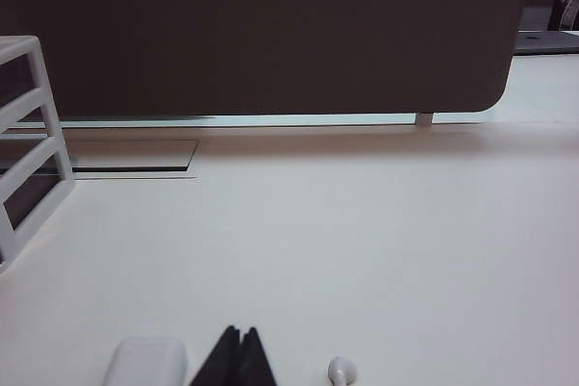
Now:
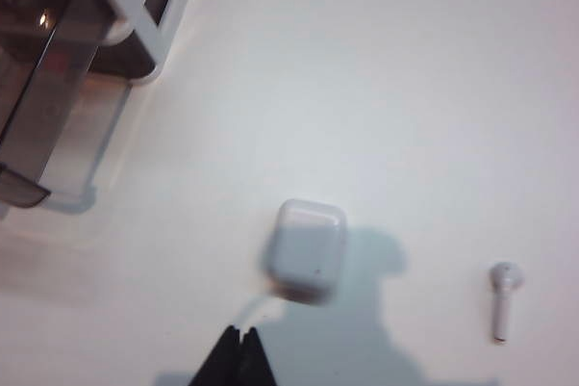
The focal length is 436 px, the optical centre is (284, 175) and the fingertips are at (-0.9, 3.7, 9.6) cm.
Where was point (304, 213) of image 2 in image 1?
[140, 343]
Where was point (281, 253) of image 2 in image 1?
[112, 382]
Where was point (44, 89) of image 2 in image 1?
out of view
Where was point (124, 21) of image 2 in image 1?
out of view
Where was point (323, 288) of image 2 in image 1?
out of view
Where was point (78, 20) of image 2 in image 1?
out of view
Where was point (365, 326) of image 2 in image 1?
out of view
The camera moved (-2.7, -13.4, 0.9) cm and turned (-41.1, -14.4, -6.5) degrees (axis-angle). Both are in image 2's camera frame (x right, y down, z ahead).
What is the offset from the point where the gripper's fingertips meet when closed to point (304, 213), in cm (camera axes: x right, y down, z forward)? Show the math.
Match in image 1: (140, 343)
Lens distortion: small
Without the rotation = (140, 343) rotated by (41.1, 14.4, 6.5) degrees = (259, 4)
Disparity in y = 4 - 213 = -209 px
Pixels from centre = 4 - 175 = -171 px
Depth = (focal length * move down - pixels from centre * move ahead) / disparity = (436 * (-13.4) - (-171) * 0.9) / (-209) = (-5842.4 - (-153.9)) / (-209) = -5688.5 / (-209) = 27.2 cm
Right of the camera = (x - centre x) * depth / focal length = (304 - 284) * 27.2 / 436 = 1.2 cm
Down from the camera = (y - centre y) * depth / focal length = (213 - 175) * 27.2 / 436 = 2.4 cm
Offset = (right, down, depth) - fingertips = (1.2, 2.4, 27.2) - (-0.9, 3.7, 9.6) = (2.1, -1.3, 17.6) cm
Between the fingers? no
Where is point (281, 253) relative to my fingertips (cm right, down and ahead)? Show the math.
Match in image 1: (112, 382)
Lens distortion: small
Without the rotation = (112, 382) rotated by (41.1, 14.4, 6.5) degrees = (236, 36)
Disparity in y = 36 - 253 = -217 px
Pixels from centre = 36 - 175 = -139 px
Depth = (focal length * move down - pixels from centre * move ahead) / disparity = (436 * (-13.4) - (-139) * 0.9) / (-217) = (-5842.4 - (-125.1)) / (-217) = -5717.3 / (-217) = 26.3 cm
Right of the camera = (x - centre x) * depth / focal length = (281 - 284) * 26.3 / 436 = -0.2 cm
Down from the camera = (y - centre y) * depth / focal length = (253 - 175) * 26.3 / 436 = 4.7 cm
Offset = (right, down, depth) - fingertips = (-0.2, 4.7, 26.3) - (-0.9, 3.7, 9.6) = (0.7, 1.0, 16.7) cm
Between the fingers? no
